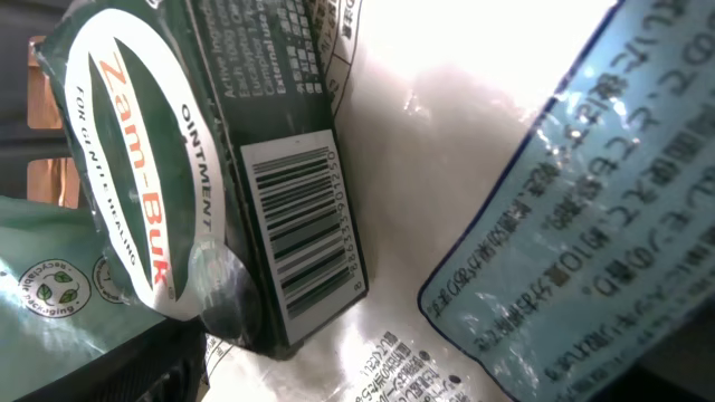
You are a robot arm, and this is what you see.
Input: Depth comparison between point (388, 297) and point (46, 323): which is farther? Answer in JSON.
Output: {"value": "point (46, 323)"}
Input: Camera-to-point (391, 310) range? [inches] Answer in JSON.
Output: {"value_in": 2.6}
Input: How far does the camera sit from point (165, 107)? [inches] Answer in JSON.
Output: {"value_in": 2.2}
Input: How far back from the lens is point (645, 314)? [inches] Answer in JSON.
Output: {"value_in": 1.7}
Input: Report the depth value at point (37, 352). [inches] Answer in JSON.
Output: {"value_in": 3.4}
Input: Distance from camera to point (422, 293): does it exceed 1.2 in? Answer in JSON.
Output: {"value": true}
